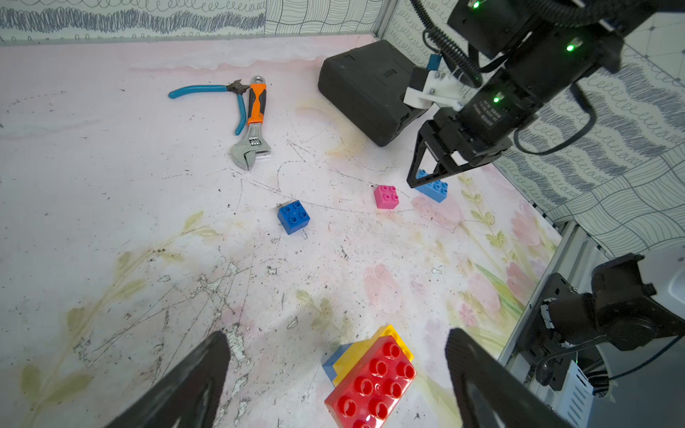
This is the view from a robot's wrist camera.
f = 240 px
> Which horizontal direction in the frame leads the orange-handled wrench @ [255, 107] to the pink square brick @ [386, 196]? Return JSON.
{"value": "right"}
> Is the width of the dark blue square brick @ [293, 217] over 70 mm? Return JSON.
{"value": false}
> Along the horizontal axis of the image, is the black case @ [366, 88] left or right of the orange-handled wrench @ [255, 107]? Return JSON.
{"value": "right"}
> Imagine sliding the pink square brick @ [386, 196] to where the dark blue square brick @ [293, 217] is: how far left/right, up/down and forward/back does it go, by the camera's axes? Use mm. Use signs: + is left and down and forward. Return JSON.
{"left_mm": 138, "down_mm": 28, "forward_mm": -77}
> To place the dark blue square brick @ [293, 217] at the black case @ [366, 88], would a person move it down or up in the picture? Return JSON.
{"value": "up"}
> Which is it in the photo: is the orange-handled wrench @ [255, 107] up or down from the pink square brick @ [386, 196]? Return JSON.
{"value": "up"}
